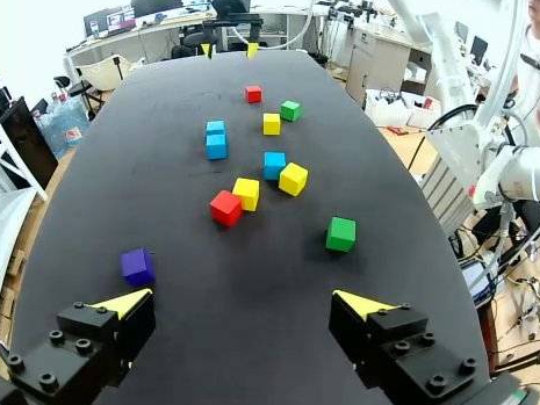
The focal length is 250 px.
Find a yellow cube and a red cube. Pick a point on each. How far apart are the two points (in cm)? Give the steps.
Yellow cube: pixel (293, 179), depth ≈ 32.9 cm
Red cube: pixel (225, 205), depth ≈ 30.5 cm
Difference in the image plane ≈ 9.7 cm
Depth difference = 32.9 − 30.5 = 2.4 cm
Total distance = √(difference in the image plane² + depth difference²) = √(9.7² + 2.4²) = 10.0 cm
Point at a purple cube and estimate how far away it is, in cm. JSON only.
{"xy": [138, 272], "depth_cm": 25.1}
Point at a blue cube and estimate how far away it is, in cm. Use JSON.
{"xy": [274, 161], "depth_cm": 35.3}
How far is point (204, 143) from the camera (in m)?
0.438
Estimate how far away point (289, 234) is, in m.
0.308
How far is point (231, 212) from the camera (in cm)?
30.2
